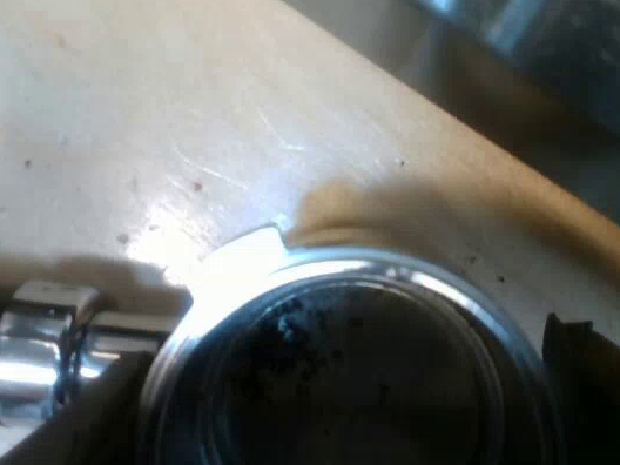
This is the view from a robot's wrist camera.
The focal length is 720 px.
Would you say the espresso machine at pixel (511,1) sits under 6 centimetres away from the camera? no
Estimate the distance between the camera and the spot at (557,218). about 12.4 centimetres
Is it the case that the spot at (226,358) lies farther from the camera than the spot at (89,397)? yes
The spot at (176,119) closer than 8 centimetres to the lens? no
